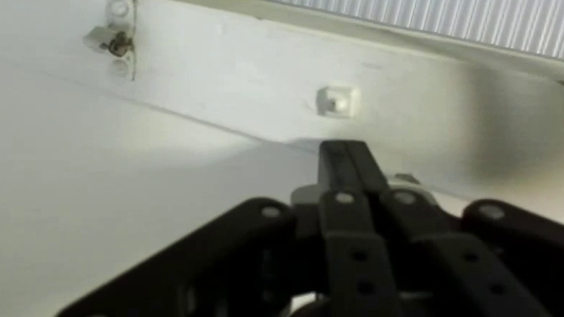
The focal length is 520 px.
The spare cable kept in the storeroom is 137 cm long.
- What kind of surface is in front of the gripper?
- It is a plain, smooth white surface with a raised white strip running across it.
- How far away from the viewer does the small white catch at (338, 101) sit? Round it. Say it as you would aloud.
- seventeen centimetres
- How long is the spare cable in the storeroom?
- The spare cable is 137 cm long.
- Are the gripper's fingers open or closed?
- The gripper's fingers are closed, with their tips together.
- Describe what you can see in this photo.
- A black gripper reaches up from the bottom of the view toward a white surface. A white strip crosses the scene at a slant, with a small white fitting on it and a metal piece near its left end. A ridged, light grey panel shows at the top right.
